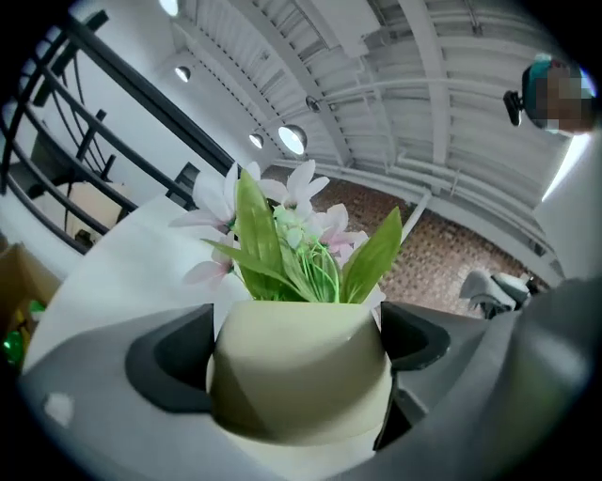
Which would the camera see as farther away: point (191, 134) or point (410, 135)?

point (410, 135)

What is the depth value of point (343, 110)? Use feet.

around 6.1 ft

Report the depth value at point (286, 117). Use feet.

around 10.1 ft

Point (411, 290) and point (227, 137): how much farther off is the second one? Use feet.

around 9.2 ft

